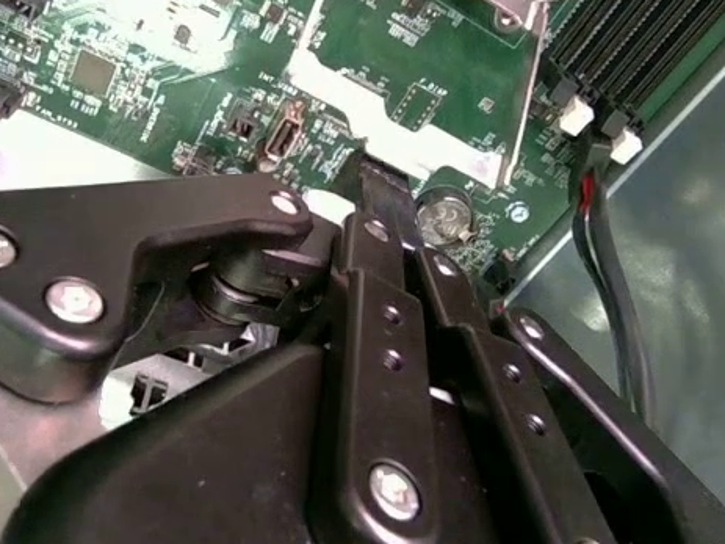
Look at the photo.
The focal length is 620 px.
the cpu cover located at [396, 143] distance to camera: 148 mm.
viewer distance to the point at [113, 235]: 83 mm.
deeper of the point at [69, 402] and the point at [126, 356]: The point at [126, 356].
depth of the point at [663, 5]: 180 mm.
